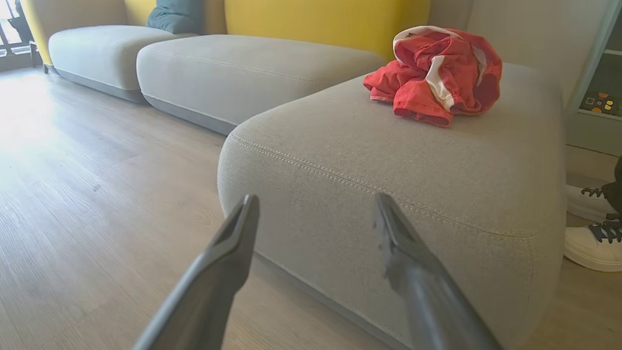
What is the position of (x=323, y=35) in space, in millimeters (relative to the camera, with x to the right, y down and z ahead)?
(57, -632, 1307)

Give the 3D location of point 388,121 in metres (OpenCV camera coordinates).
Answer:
(0.130, -0.090, 0.490)

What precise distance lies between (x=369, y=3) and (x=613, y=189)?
1.027 m

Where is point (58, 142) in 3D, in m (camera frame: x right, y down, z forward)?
(-1.040, -0.135, 1.217)

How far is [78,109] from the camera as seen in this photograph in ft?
5.020

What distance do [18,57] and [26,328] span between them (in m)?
2.771

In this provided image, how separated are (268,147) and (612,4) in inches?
60.65

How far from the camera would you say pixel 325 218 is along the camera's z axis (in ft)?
1.416

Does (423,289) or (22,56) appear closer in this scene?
(423,289)

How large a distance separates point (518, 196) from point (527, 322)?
151 mm

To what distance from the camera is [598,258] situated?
67.8 centimetres

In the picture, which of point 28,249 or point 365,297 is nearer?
point 365,297

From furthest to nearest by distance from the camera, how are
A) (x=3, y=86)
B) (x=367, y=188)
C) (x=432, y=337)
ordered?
(x=3, y=86)
(x=367, y=188)
(x=432, y=337)

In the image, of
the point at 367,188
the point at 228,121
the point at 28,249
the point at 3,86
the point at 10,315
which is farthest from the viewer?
the point at 3,86

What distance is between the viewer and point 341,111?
537mm

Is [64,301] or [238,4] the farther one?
[238,4]

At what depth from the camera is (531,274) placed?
12.29 inches

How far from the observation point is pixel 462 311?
63 millimetres

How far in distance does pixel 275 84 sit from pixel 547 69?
4.224 feet

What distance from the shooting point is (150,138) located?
125.0 centimetres

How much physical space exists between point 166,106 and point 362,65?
0.891m

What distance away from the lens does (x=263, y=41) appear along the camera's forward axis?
3.967 ft

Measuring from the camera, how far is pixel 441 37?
19.55 inches
